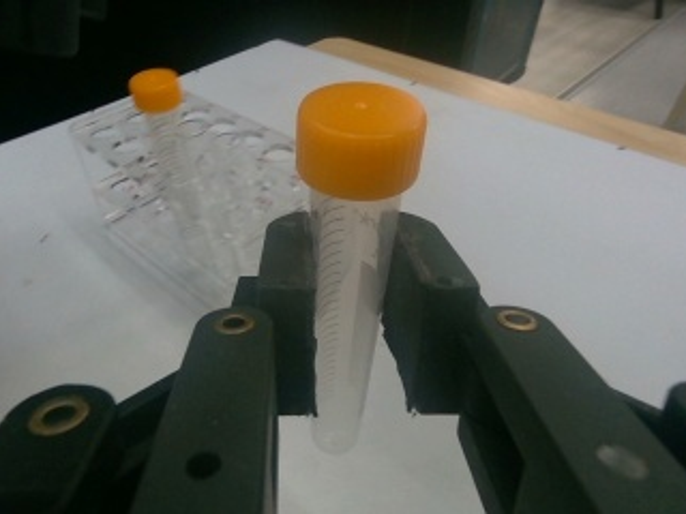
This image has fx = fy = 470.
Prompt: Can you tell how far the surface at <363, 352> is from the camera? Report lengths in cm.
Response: Approximately 10.1 centimetres.

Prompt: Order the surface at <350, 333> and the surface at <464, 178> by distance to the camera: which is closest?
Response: The closer one is the surface at <350, 333>.

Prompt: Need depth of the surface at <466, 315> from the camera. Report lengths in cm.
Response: Somewhere near 7.7 centimetres.

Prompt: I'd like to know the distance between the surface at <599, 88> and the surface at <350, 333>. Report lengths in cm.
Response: roughly 237.9 centimetres

